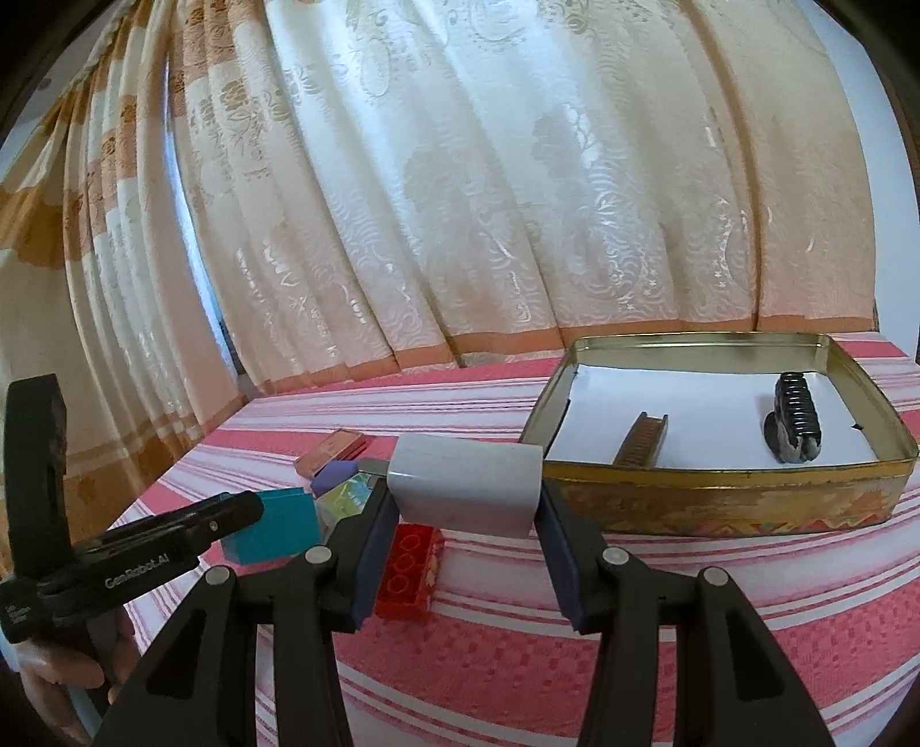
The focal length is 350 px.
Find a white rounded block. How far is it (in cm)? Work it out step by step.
Pixel: (442, 481)
Edges: (387, 478), (539, 492)
Size in pixels = √((539 - 387)² + (492 - 478)²) = 153 px
True size ≈ 4.6 cm
Distance from the camera = focal length · true size / size in pixels = 350 · 4.6 / 153 = 10.5 cm
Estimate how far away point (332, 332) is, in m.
0.539
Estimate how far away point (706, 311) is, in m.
0.352
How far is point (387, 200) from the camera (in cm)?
42.8
